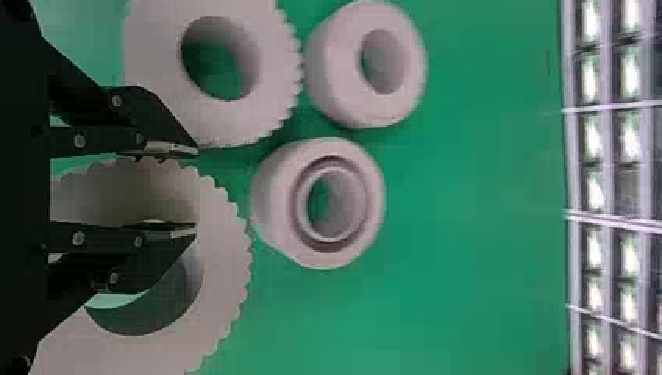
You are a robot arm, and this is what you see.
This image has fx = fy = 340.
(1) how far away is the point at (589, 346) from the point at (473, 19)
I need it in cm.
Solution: 54.4 centimetres
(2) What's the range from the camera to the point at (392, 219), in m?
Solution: 0.339 metres
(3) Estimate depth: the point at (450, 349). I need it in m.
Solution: 0.398 metres
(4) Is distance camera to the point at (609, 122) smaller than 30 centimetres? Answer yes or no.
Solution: no
